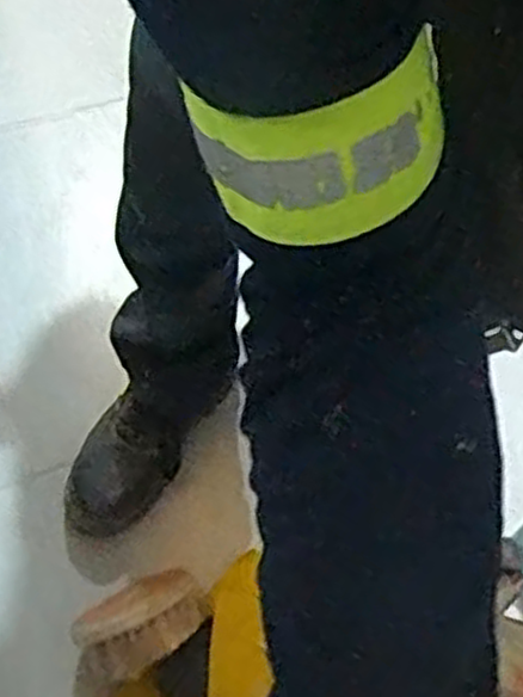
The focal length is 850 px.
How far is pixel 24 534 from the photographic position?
1023 mm

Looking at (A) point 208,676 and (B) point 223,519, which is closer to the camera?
(A) point 208,676

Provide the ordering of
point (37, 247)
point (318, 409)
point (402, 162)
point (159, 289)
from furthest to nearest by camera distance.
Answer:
point (37, 247), point (159, 289), point (318, 409), point (402, 162)

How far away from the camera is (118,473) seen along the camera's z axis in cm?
101.5

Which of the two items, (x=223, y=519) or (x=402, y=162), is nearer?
(x=402, y=162)

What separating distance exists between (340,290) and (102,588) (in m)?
0.75

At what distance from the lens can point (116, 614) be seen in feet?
2.84

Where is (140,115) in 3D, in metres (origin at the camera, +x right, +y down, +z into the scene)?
(-0.096, -0.186, 0.663)

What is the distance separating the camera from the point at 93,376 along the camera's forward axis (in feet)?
3.71

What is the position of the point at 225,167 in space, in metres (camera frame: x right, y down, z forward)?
(-0.012, -0.063, 0.291)

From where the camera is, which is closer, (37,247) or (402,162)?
(402,162)

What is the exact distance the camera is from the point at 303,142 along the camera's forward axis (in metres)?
0.26

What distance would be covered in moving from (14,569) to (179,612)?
0.777ft

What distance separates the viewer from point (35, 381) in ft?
3.72

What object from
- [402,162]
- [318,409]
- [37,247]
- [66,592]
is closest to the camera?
[402,162]

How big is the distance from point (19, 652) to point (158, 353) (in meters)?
0.37

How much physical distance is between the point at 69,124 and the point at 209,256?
0.70 meters

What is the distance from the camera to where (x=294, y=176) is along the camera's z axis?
271 mm

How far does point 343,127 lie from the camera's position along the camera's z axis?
26.0cm

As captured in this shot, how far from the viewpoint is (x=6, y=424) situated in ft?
3.59

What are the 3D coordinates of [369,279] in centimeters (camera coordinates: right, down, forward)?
(4.3, -2.8, 35.0)

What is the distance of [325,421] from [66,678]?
71.5 cm
